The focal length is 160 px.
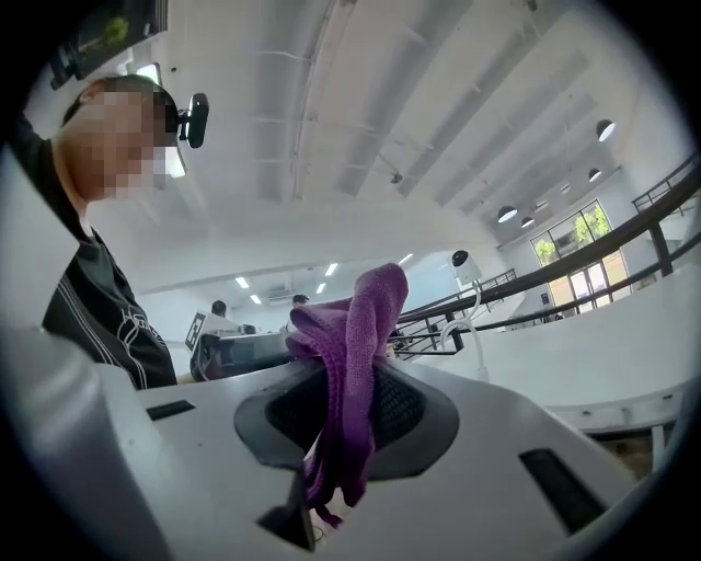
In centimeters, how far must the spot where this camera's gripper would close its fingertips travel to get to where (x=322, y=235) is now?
322.6

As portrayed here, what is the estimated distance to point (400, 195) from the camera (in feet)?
14.30

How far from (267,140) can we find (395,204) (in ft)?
11.27

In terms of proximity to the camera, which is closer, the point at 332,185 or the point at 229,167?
the point at 229,167

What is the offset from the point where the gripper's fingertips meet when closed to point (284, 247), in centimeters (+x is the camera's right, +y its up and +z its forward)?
(-116.6, 58.9, 270.8)

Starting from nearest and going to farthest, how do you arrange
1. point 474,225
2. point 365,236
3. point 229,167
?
point 229,167 → point 365,236 → point 474,225

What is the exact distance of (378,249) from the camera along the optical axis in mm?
3600

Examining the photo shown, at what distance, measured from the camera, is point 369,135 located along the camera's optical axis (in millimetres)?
2361

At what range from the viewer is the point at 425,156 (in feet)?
10.46

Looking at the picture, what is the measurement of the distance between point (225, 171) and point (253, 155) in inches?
21.82

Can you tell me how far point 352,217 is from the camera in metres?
3.57

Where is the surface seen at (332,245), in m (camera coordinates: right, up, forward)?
(-0.344, 0.606, 3.175)

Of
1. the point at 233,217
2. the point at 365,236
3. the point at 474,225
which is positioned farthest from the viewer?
the point at 474,225

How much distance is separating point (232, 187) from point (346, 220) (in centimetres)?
231.5

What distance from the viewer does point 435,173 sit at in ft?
12.22

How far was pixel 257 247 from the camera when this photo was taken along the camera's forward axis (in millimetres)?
2642

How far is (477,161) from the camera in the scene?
11.038 ft

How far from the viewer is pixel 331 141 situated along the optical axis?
232.8cm

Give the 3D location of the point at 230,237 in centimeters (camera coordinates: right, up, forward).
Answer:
(-209.9, 70.1, 250.6)

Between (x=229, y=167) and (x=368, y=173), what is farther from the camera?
(x=368, y=173)

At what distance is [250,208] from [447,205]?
19.212 ft

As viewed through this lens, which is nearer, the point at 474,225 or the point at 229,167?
the point at 229,167

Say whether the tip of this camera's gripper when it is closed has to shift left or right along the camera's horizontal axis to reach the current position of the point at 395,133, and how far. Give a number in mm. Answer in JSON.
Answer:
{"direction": "right", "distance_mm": 878}

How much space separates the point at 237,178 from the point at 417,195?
181.26 inches

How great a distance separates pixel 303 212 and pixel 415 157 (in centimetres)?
284.7

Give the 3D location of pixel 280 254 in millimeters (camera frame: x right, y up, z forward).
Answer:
(-1206, 390, 2755)
